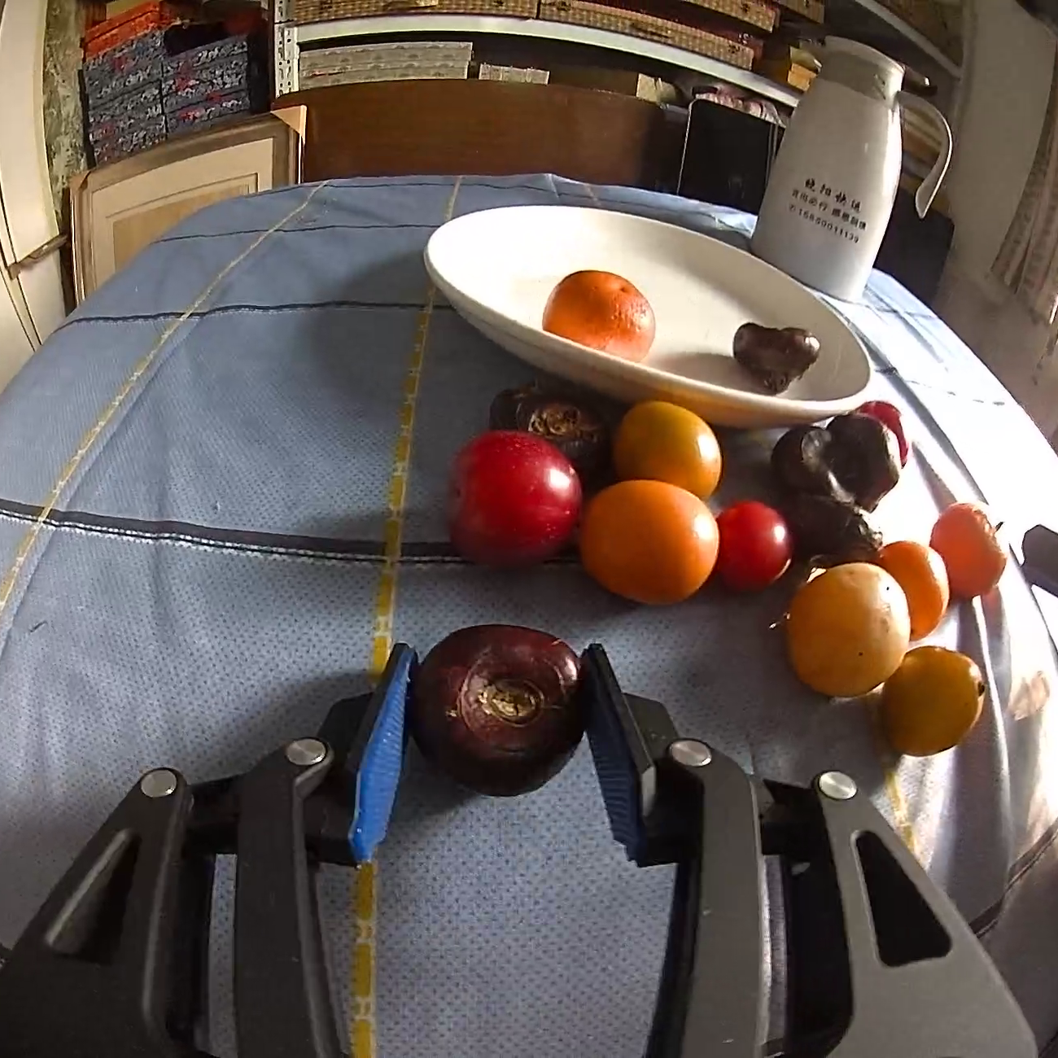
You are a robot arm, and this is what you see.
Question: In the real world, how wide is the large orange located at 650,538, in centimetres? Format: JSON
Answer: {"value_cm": 3.9}

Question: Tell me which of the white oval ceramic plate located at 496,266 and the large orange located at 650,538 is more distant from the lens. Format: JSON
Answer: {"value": "white oval ceramic plate"}

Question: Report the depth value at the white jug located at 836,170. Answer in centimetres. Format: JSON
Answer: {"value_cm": 29.4}

